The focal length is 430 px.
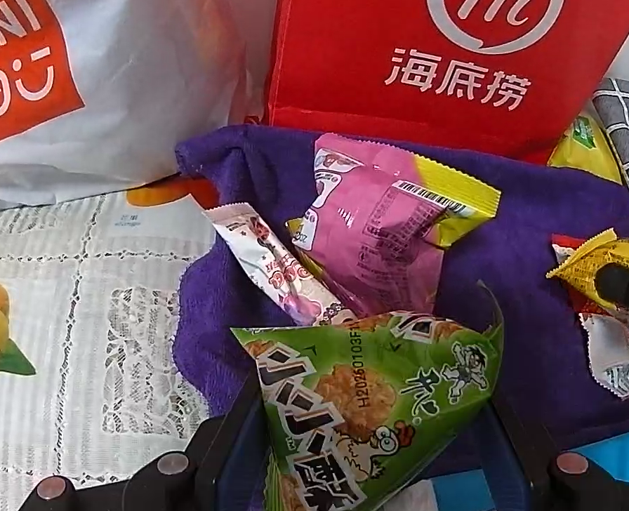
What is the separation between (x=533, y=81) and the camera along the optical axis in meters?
0.239

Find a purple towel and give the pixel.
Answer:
(519, 232)

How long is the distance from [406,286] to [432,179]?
0.053 metres

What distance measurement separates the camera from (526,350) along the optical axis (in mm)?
229

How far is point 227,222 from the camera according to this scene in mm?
201

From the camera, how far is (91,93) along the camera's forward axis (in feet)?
0.601

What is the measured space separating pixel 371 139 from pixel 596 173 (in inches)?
8.18

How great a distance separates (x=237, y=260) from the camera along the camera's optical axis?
7.96 inches

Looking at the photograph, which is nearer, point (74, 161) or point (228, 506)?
point (228, 506)

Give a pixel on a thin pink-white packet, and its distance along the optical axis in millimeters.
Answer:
[274, 267], 196 millimeters

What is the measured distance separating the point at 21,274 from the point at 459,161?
0.293 metres

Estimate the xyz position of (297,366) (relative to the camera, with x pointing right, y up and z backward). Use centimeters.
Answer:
(-0.4, -2.6, -10.0)

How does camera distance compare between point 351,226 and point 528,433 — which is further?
point 351,226

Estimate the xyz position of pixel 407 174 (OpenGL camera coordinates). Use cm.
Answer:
(4.3, 3.8, -19.7)

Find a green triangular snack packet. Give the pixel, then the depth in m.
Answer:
[365,415], 0.088 m

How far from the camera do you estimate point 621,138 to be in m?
0.304

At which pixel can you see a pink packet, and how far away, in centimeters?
[379, 232], 18.6 centimeters

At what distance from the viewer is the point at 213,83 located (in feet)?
0.790

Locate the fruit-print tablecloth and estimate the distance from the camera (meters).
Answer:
(28, 344), 0.188 meters

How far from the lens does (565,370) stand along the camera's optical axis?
0.222 meters

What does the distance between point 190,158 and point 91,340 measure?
0.374ft

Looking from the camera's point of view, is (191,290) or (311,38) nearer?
(191,290)
